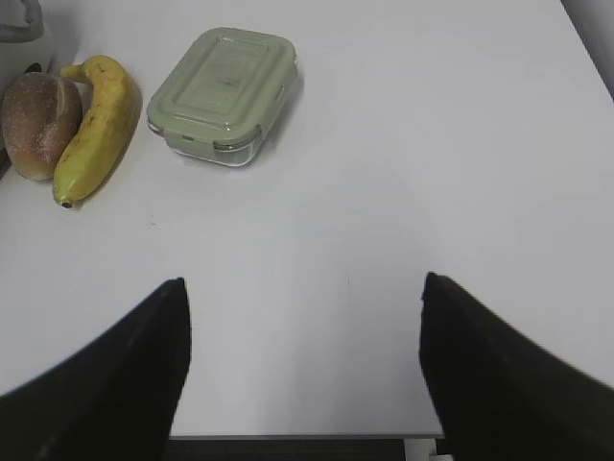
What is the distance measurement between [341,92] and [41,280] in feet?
1.052

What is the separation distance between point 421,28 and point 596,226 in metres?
0.288

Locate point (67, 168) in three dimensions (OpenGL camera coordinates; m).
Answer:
(-0.203, 0.037, -0.399)

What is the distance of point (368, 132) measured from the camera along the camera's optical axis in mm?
451

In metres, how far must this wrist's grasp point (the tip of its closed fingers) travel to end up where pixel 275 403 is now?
0.220

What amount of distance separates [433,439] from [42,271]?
0.320 metres

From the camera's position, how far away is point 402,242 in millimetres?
380

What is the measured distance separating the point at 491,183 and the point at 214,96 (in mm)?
249

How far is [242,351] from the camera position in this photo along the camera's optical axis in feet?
1.106

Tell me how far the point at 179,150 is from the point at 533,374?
0.365 m

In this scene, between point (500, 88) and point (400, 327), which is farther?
point (500, 88)

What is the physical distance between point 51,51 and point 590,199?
1.759 ft

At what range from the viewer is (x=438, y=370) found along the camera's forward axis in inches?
4.23

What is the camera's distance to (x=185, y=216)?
406mm

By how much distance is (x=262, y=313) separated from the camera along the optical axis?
352 millimetres

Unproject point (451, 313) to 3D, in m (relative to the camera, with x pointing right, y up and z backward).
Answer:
(0.030, -0.021, -0.099)

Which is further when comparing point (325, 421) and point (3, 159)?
point (3, 159)

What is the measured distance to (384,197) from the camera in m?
0.406

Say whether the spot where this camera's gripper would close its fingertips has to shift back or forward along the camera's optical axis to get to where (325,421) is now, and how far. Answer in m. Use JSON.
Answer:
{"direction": "forward", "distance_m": 0.187}

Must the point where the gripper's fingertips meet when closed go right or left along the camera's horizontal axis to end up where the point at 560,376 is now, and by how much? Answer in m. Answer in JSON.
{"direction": "right", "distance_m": 0.042}

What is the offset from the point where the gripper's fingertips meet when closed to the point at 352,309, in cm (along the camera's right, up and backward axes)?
(3.3, -4.6, -22.8)

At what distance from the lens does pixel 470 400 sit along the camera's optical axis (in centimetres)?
9.2

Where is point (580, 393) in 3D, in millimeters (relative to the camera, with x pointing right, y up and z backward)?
(41, -27, -71)

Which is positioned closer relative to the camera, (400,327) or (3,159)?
(400,327)

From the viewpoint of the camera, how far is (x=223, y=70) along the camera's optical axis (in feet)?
1.378
